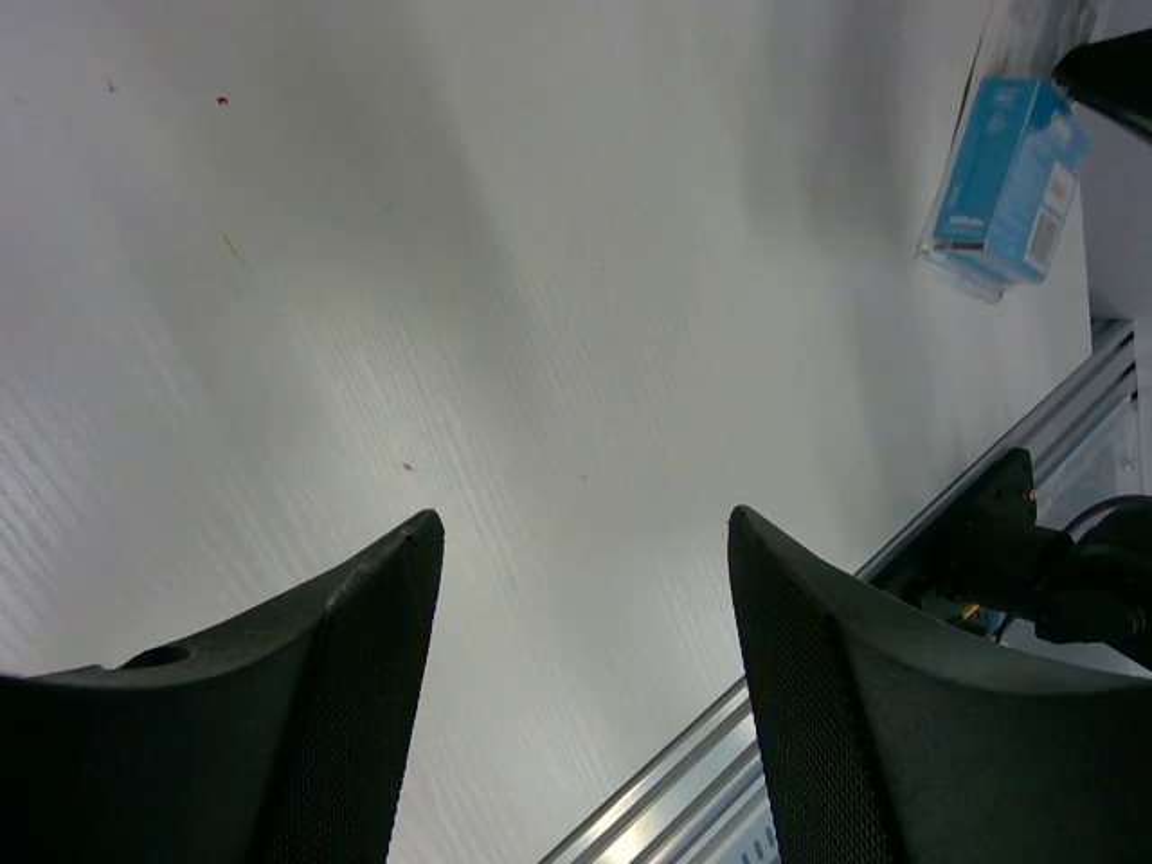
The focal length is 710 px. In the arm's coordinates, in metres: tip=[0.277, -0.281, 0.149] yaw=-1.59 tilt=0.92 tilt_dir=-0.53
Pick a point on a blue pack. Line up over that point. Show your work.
Blue pack: at (1010, 193)
Spot straight below the gripper: (380, 450)
Offset right in the image ≈ 0.235 m
Offset up in the image ≈ 0.103 m
Image right, in the arm's axes = (cos(yaw), sin(yaw)) = (cos(-1.59), sin(-1.59)) = (-0.019, -1.000)
Image up, in the arm's axes = (-sin(yaw), cos(yaw)) = (1.000, -0.019)
Move = offset right × image right + offset up × image up = 0.235 × (-0.019, -1.000) + 0.103 × (1.000, -0.019) = (0.099, -0.237) m
Target = tip + move = (0.277, -0.281) + (0.099, -0.237) = (0.376, -0.518) m
Distance to move = √(0.099² + (-0.237)²) = 0.257 m
Lined up before moving (within 0.02 m)? 0.257 ≥ 0.02, so no
